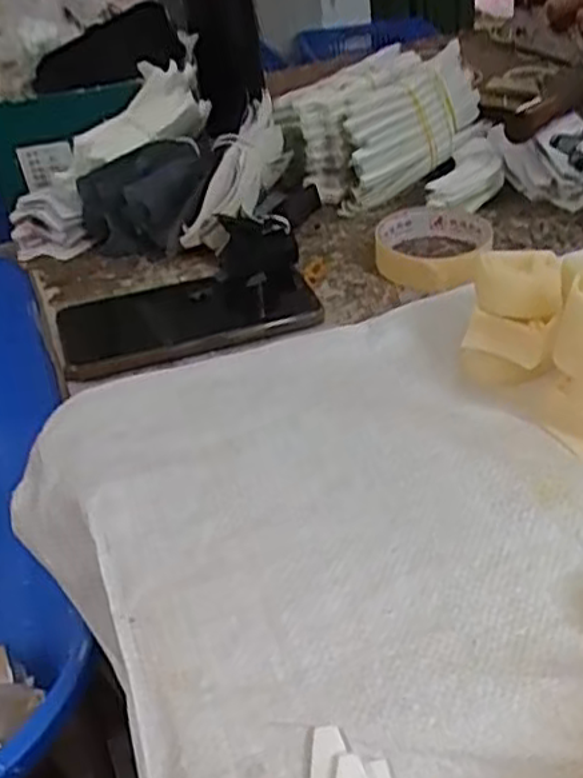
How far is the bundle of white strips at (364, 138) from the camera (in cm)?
71.6
